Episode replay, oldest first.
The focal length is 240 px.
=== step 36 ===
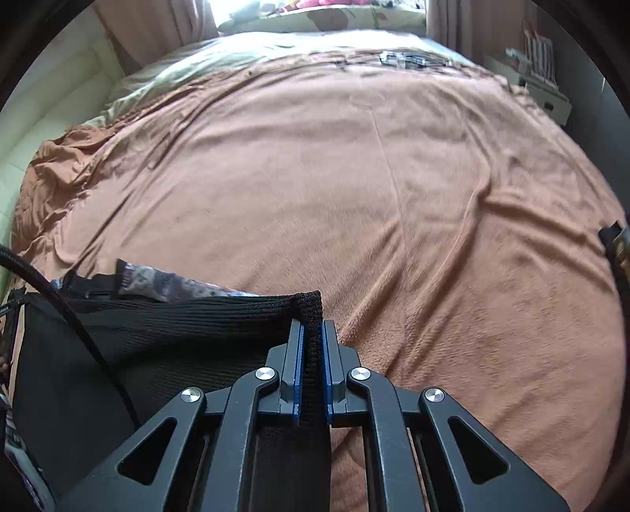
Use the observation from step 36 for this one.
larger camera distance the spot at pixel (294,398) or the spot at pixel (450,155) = The spot at pixel (450,155).
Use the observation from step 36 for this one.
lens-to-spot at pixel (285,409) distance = 6.5 cm.
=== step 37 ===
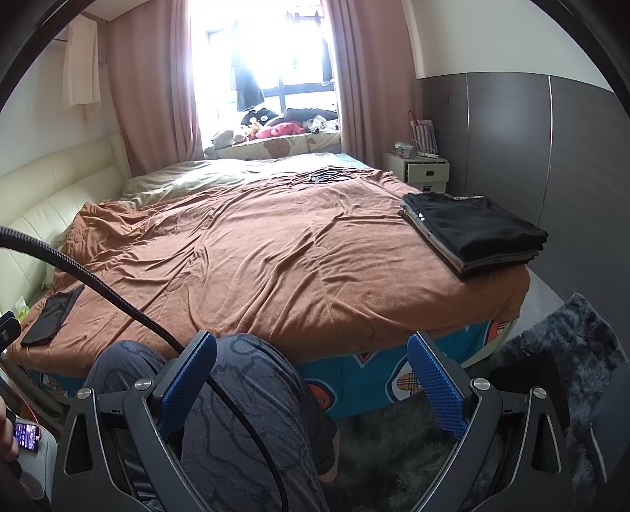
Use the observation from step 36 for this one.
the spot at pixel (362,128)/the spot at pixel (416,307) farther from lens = The spot at pixel (362,128).
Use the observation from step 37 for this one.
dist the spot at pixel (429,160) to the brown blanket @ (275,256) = 117.4 cm.
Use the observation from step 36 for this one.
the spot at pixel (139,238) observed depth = 20.5 cm.
